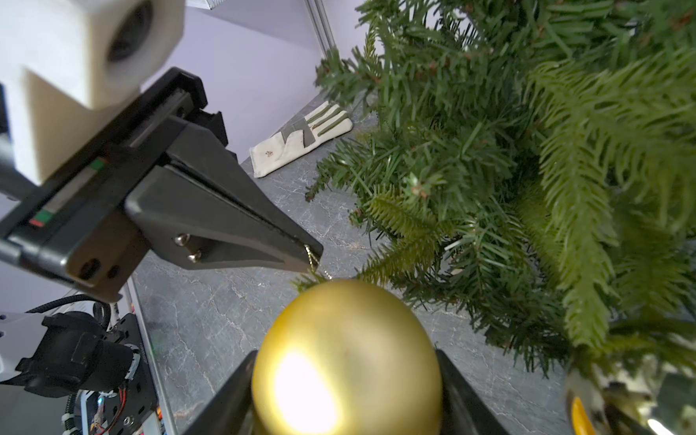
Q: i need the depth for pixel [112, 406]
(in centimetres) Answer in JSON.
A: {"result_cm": 39.6}
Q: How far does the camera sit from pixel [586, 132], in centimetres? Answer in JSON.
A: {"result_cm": 10.1}
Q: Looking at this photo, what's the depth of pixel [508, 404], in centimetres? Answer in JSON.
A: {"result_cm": 27.3}
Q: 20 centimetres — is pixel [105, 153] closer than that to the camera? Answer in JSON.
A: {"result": true}
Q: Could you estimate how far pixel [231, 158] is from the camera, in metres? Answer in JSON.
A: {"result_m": 0.118}
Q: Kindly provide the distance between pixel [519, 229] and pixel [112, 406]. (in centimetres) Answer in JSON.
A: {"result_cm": 58.1}
